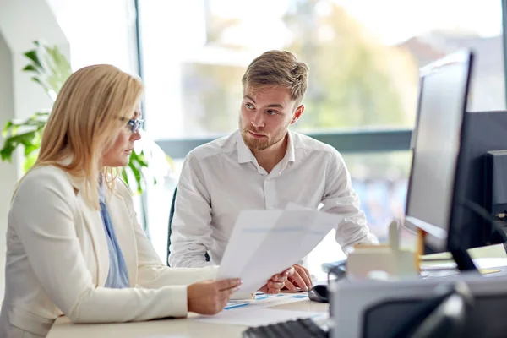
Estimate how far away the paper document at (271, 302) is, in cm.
259.3
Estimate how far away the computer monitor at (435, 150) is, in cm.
235.3
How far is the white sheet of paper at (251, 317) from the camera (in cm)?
240.9
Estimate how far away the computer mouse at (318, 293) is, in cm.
257.0
